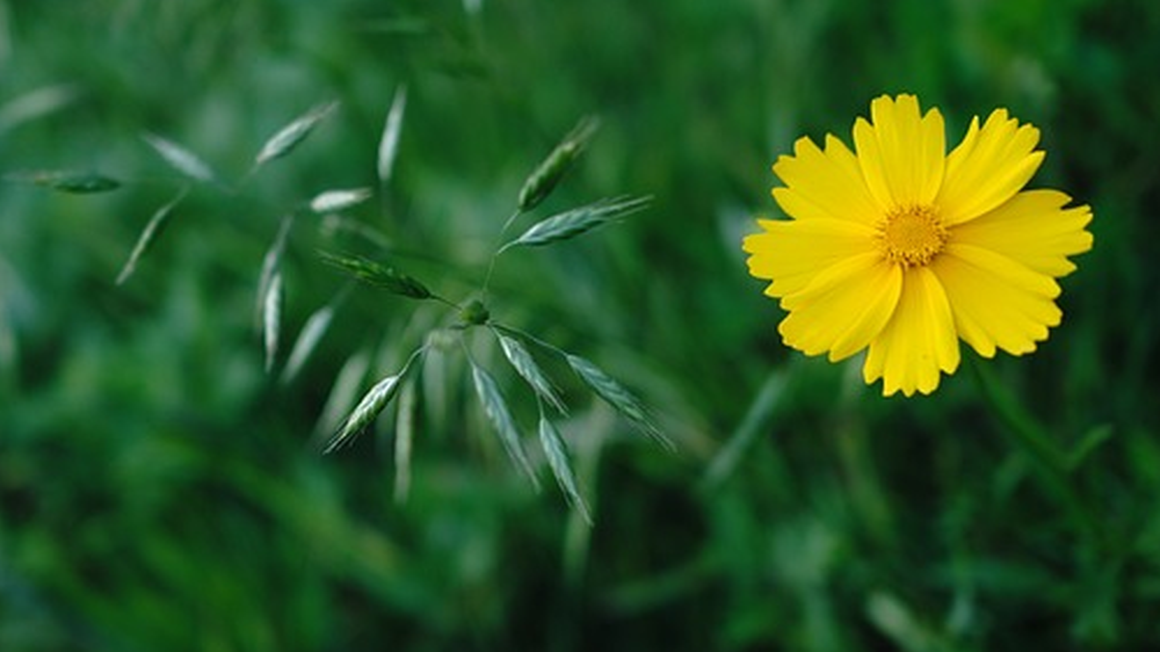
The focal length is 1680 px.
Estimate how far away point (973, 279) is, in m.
0.239
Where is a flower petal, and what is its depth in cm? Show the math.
Location: (1033, 230)
Edge pixels: (950, 230), (1091, 233)
Size in pixels = √((1091 − 950)² + (233 − 230)²) = 141 px
Physical size ≈ 2.0 cm
Depth = focal length × physical size ÷ size in pixels = 1680 × 2.0 ÷ 141 = 23.8 cm
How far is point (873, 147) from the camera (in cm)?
23.7
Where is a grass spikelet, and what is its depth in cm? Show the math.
Location: (578, 221)
Edge pixels: (502, 247), (653, 198)
Size in pixels = √((653 − 502)² + (247 − 198)²) = 159 px
Physical size ≈ 2.4 cm
Depth = focal length × physical size ÷ size in pixels = 1680 × 2.4 ÷ 159 = 25.4 cm
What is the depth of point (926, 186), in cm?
23.6
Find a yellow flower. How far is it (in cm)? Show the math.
Location: (915, 244)
Edge pixels: (748, 263), (1086, 226)
Size in pixels = √((1086 − 748)² + (263 − 226)²) = 340 px
Physical size ≈ 4.8 cm
Depth = focal length × physical size ÷ size in pixels = 1680 × 4.8 ÷ 340 = 23.7 cm
